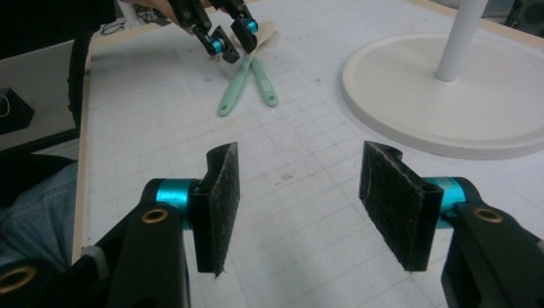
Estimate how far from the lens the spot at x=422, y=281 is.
163 mm from the camera.
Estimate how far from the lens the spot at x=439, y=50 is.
319 mm from the camera.
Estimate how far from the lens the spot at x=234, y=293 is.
171 mm from the camera.
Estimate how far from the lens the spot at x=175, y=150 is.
267 mm from the camera.
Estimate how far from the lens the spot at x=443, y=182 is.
80 mm from the camera.
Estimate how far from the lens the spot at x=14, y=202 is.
335 mm from the camera.
